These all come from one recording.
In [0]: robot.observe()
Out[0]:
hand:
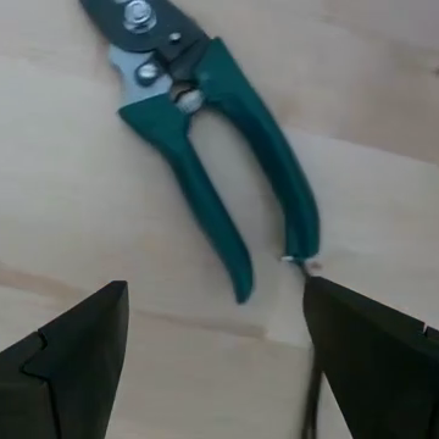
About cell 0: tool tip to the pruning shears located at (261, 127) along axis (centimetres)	6.4
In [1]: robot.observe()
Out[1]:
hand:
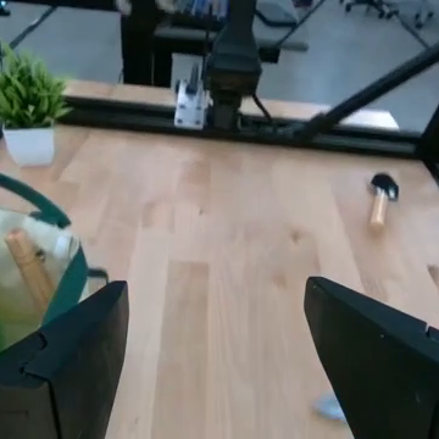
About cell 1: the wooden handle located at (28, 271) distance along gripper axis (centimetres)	17.9
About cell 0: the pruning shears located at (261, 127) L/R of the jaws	right
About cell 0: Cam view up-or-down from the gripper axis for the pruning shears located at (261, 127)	up
